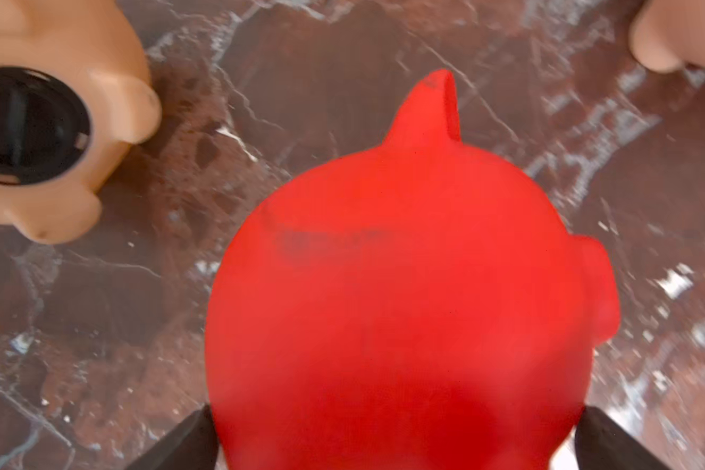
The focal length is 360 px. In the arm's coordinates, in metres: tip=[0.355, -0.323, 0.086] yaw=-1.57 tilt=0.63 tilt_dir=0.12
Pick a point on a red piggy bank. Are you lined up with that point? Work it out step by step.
Red piggy bank: pixel (397, 322)
Going straight down, the gripper lands at: (392, 428)
Error right in the image ≈ 0.002 m
Error up in the image ≈ 0.028 m
Image right, in the arm's axes = (cos(yaw), sin(yaw)) = (cos(-1.57), sin(-1.57)) = (0.001, -1.000)
Image up, in the arm's axes = (-sin(yaw), cos(yaw)) = (1.000, 0.001)
Move = error right × image right + error up × image up = 0.002 × (0.001, -1.000) + 0.028 × (1.000, 0.001) = (0.028, -0.002) m
New position = tip + move = (0.355, -0.323) + (0.028, -0.002) = (0.383, -0.325) m
Length of the move = √(0.028² + (-0.002)²) = 0.028 m
Lined up (within 0.02 m)? 0.028 ≥ 0.02, so no
